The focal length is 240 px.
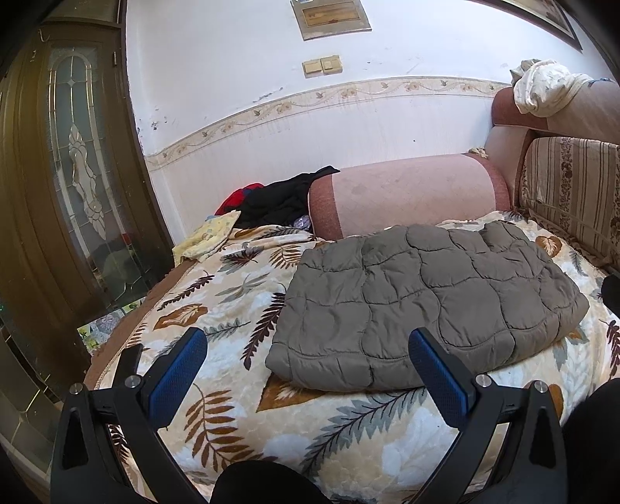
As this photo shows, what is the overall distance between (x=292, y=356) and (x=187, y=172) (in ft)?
4.00

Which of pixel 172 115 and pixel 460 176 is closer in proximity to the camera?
pixel 460 176

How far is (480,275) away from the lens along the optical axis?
11.52 inches

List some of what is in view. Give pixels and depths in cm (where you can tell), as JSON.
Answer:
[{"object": "yellow cloth", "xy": [209, 237], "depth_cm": 93.8}, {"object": "grey-brown quilted jacket", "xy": [422, 302], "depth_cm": 28.7}, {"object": "leaf-patterned sofa cover", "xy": [233, 295], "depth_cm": 61.0}, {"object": "pink bolster armrest", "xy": [407, 194], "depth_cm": 75.1}, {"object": "wooden glass door", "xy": [74, 175]}]

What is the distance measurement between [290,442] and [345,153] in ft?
3.43

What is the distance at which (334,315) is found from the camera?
1.051 feet

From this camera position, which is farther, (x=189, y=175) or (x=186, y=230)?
(x=186, y=230)

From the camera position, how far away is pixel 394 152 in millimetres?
949

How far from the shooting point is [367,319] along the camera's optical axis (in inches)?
11.72

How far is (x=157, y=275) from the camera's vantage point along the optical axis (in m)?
1.10

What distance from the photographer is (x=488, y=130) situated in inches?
31.23

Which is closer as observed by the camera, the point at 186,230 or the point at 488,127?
the point at 488,127

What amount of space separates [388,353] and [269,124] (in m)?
1.06

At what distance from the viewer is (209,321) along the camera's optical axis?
0.51m

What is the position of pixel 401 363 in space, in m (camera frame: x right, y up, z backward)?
(0.107, -0.120, -0.241)

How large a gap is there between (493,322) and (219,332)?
1.634 ft

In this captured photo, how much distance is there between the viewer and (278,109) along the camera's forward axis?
0.93 m

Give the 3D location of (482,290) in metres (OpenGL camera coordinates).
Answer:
(0.243, -0.043, -0.267)
